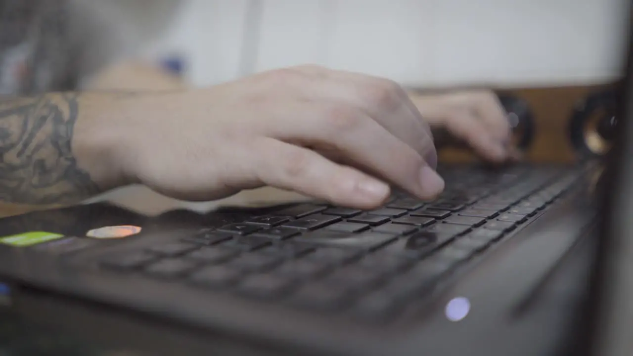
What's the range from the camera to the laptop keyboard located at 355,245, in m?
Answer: about 0.298 meters
